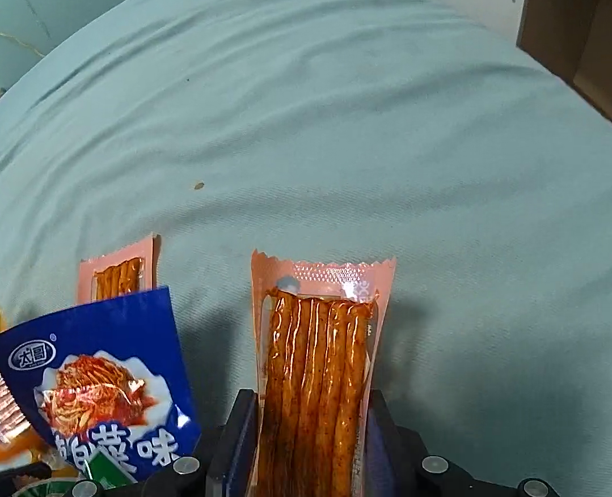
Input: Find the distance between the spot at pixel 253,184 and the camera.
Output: approximately 220 millimeters
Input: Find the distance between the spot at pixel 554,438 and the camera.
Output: approximately 120 millimeters
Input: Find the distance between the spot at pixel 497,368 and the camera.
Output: approximately 144 millimeters
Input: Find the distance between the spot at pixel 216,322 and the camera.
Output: approximately 181 millimeters
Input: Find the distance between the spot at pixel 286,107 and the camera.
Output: approximately 251 millimeters
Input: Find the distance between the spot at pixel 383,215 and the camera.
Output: approximately 193 millimeters
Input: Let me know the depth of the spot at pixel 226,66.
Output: approximately 300 millimeters
